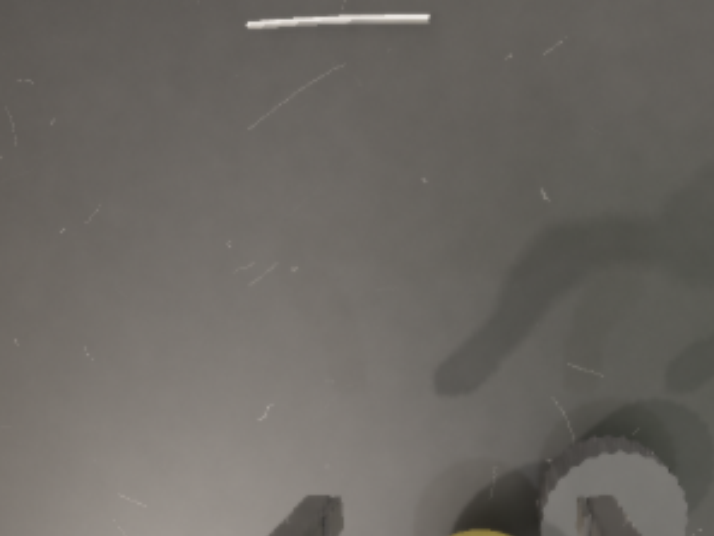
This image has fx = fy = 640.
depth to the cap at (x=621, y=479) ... 17.0 cm
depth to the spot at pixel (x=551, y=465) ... 19.3 cm
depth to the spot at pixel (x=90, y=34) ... 23.4 cm
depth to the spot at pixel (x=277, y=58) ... 21.7 cm
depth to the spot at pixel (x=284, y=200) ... 21.5 cm
